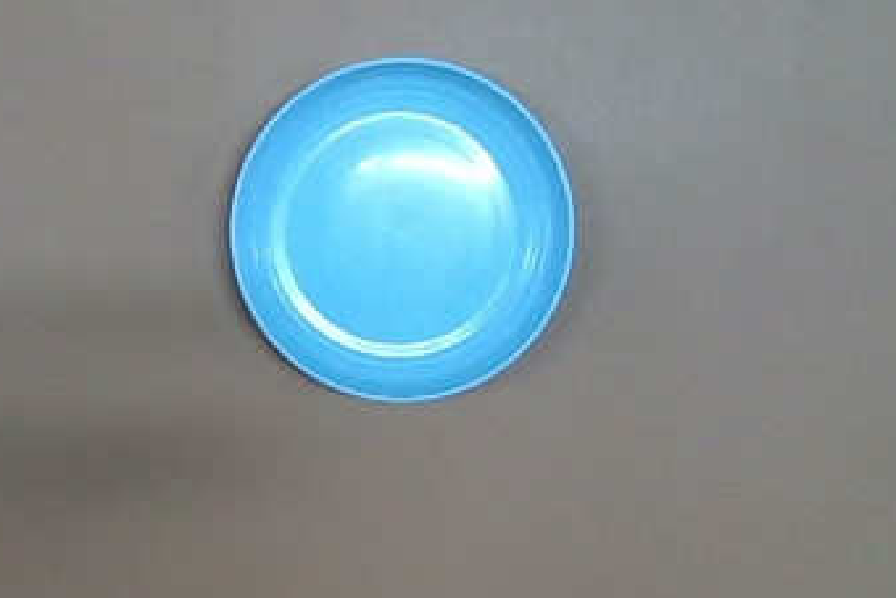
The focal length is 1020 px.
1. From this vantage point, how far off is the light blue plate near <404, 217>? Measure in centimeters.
60.5 cm
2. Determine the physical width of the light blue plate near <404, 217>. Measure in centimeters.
19.8 cm
